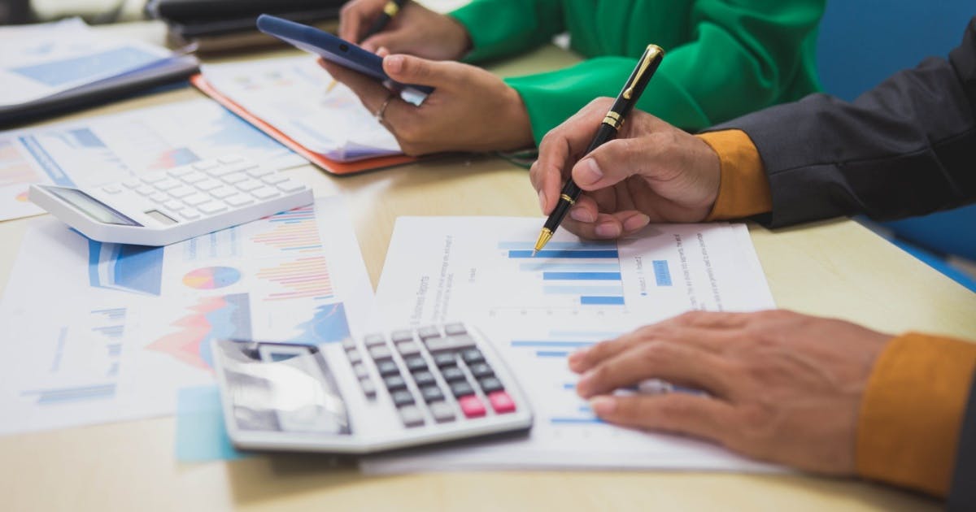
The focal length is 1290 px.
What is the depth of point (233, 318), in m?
0.729
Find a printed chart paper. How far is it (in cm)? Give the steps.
Pixel: (564, 323)
Endpoints: (376, 305), (772, 305)
Size in pixels = 772 - 376 = 396 px
Real size ≈ 22.8 cm
Depth = focal length * real size / size in pixels = 1290 * 22.8 / 396 = 74.3 cm
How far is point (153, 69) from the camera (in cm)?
111.7
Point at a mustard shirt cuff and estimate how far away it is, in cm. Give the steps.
Pixel: (738, 176)
Endpoints: (728, 130), (747, 215)
Size in pixels = sqrt((747 - 728)^2 + (215 - 130)^2) = 87 px
Real size ≈ 5.7 cm
Depth = focal length * real size / size in pixels = 1290 * 5.7 / 87 = 84.5 cm
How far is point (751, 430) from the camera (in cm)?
62.8
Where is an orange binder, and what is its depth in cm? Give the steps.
Pixel: (297, 146)
Endpoints: (189, 80), (416, 160)
Size in pixels = sqrt((416 - 189)^2 + (160 - 80)^2) = 241 px
Real size ≈ 17.5 cm
Depth = focal length * real size / size in pixels = 1290 * 17.5 / 241 = 93.7 cm
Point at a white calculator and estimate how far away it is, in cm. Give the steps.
Pixel: (369, 390)
Endpoints: (223, 396), (521, 390)
Size in pixels = sqrt((521 - 223)^2 + (396 - 390)^2) = 298 px
Real size ≈ 14.9 cm
Depth = focal length * real size / size in pixels = 1290 * 14.9 / 298 = 64.5 cm
